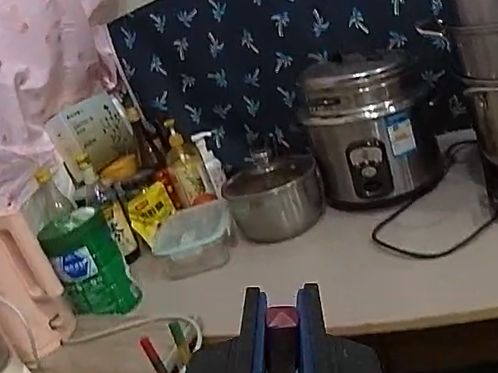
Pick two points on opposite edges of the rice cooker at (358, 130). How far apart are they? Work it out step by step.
Real size ≈ 22.2 cm
Edges: (310, 139), (428, 118)
Apparent size = √((428 - 310)² + (139 - 118)²) = 120 px
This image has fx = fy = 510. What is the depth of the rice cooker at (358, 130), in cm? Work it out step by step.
Distance from the camera = focal length · real size / apparent size = 510 · 22.2 / 120 = 94.3 cm
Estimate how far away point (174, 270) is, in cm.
92.7
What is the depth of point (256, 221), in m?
0.955
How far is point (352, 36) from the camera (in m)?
1.106
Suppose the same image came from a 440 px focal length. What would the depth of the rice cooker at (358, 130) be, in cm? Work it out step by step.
Distance from the camera = focal length · real size / apparent size = 440 · 22.2 / 120 = 81.4 cm
